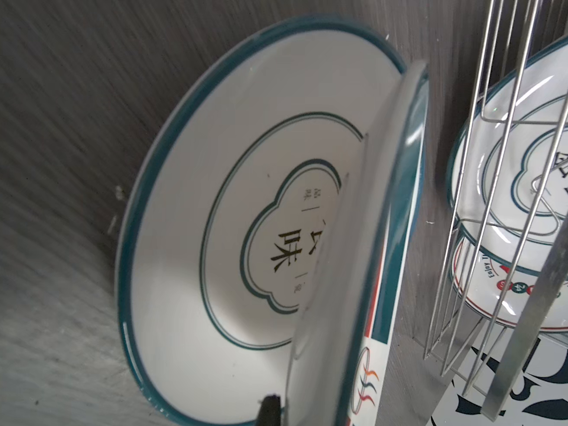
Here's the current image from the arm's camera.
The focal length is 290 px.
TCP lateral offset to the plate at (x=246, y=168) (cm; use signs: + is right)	-1.6
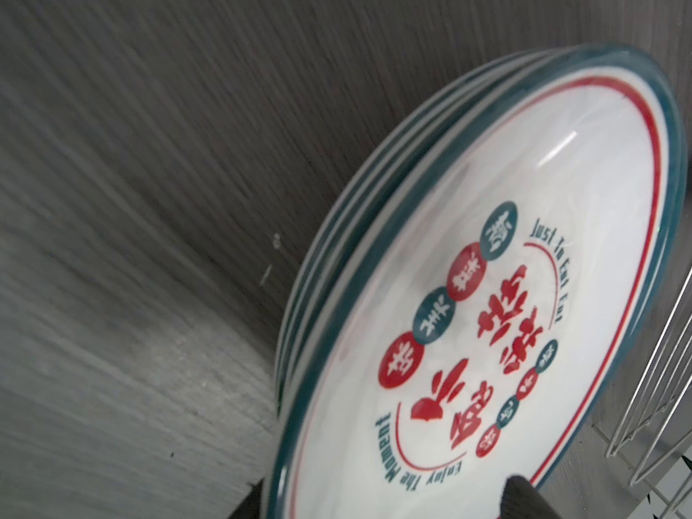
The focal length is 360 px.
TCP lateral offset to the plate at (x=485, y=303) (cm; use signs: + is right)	+3.6
